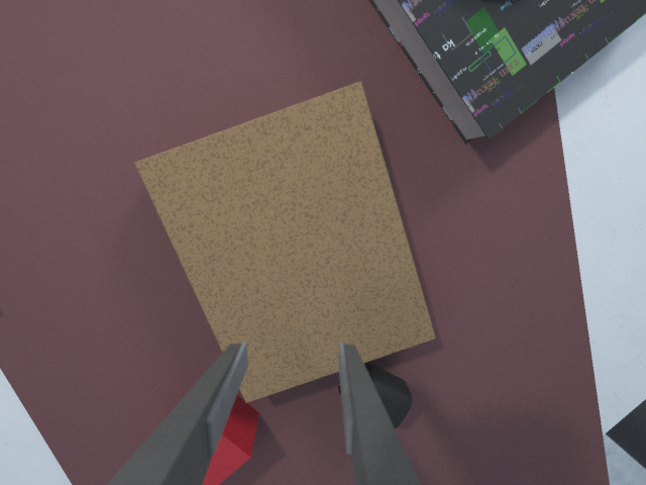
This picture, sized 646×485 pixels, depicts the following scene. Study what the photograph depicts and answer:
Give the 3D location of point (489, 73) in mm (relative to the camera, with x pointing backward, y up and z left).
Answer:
(-172, 91, -89)

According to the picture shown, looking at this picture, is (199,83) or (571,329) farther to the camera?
(571,329)

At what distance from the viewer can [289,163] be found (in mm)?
174

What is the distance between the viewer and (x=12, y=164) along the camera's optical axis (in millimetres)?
194

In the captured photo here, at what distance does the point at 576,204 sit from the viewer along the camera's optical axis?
0.22 m

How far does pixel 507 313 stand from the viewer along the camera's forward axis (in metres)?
0.23

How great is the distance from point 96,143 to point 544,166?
285 millimetres

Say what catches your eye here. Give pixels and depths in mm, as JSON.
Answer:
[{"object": "box", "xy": [293, 239], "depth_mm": 183}, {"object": "plug", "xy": [391, 393], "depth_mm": 209}]

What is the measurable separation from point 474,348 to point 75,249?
28.5cm

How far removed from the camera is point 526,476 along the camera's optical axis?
0.871 feet

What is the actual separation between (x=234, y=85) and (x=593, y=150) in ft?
0.77

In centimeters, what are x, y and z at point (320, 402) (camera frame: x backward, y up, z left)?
(-24.0, -12.0, 0.2)

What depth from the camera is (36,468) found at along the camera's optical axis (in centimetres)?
24.0

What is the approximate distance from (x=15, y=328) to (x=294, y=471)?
0.736 feet

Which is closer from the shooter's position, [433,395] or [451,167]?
[451,167]

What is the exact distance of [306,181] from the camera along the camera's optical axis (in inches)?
6.94

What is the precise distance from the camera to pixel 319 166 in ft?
0.57

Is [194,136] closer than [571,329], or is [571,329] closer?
[194,136]
